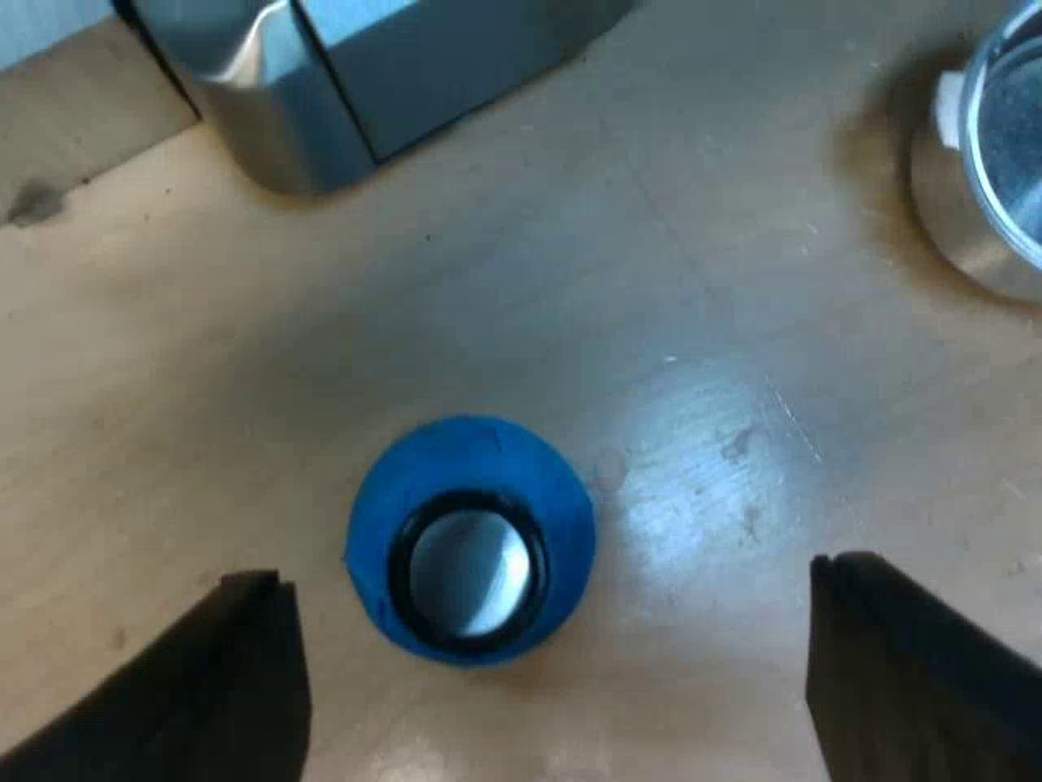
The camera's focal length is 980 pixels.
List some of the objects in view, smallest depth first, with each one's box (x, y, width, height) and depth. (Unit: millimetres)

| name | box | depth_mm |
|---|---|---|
| blue round tamper | [344, 417, 252, 248] | 143 |
| silver metal appliance | [134, 0, 498, 194] | 172 |

